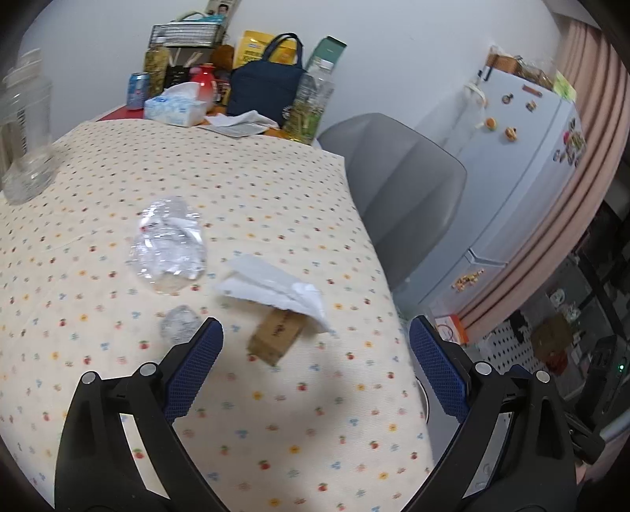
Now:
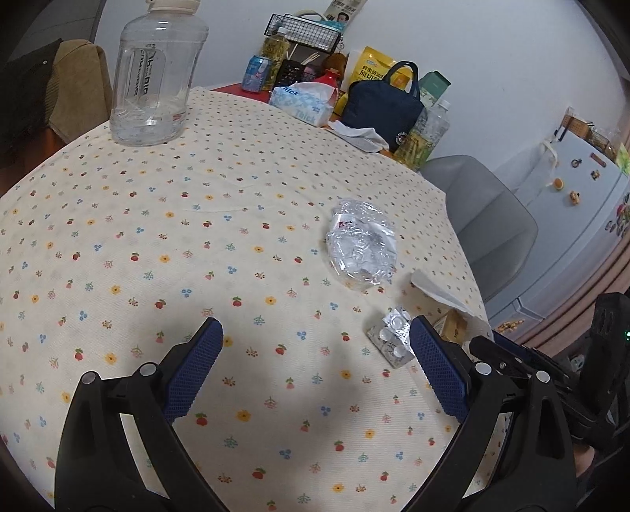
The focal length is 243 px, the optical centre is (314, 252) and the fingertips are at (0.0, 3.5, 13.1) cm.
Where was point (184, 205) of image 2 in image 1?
[41, 248]
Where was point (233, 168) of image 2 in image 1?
[83, 200]
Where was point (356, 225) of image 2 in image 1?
[159, 225]
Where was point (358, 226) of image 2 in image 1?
[161, 226]
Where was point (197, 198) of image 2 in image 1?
[50, 238]
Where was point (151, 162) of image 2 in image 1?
[27, 216]
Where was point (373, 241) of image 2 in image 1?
[177, 237]
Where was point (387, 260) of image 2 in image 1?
[194, 254]
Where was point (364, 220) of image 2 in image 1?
[167, 218]
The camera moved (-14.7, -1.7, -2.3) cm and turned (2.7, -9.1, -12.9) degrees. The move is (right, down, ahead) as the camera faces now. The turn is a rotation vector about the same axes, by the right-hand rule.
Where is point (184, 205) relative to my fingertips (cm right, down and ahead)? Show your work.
Same point in image 1: (41, 248)
Lens distortion: too large to triangulate
Depth by eye ≈ 20.3 cm
Right of the camera ≈ -12.3 cm
Down from the camera ≈ -4.4 cm
Offset = (right, down, depth) − fingertips = (-12.3, -4.4, 20.3) − (0.0, 3.5, 13.1) = (-12.3, -7.9, 7.2) cm
Would closing now pinch that exact spot? no
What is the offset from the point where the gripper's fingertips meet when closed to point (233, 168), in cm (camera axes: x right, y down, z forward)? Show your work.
Same point in image 1: (83, 200)
Lens distortion: too large to triangulate
Depth by eye ≈ 27.3 cm
Right of the camera ≈ -9.9 cm
Down from the camera ≈ -10.3 cm
Offset = (right, down, depth) − fingertips = (-9.9, -10.3, 27.3) − (0.0, 3.5, 13.1) = (-9.9, -13.8, 14.2) cm
Would closing now pinch that exact spot? no
